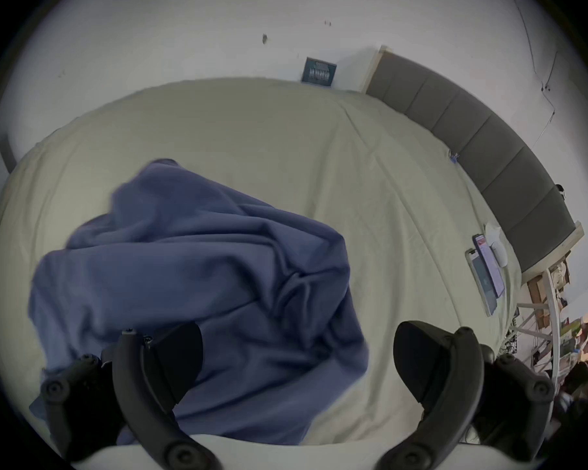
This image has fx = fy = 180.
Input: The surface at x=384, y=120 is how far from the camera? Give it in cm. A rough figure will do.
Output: around 50 centimeters
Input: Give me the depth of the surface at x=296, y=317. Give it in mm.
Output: around 130 millimeters
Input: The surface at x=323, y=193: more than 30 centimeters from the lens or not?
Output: no
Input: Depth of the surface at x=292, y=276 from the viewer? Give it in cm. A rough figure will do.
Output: around 14 centimeters
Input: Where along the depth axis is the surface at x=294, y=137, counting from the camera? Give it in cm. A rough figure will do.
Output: around 28 centimeters
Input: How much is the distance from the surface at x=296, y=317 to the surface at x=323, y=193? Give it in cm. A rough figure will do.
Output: around 16 centimeters
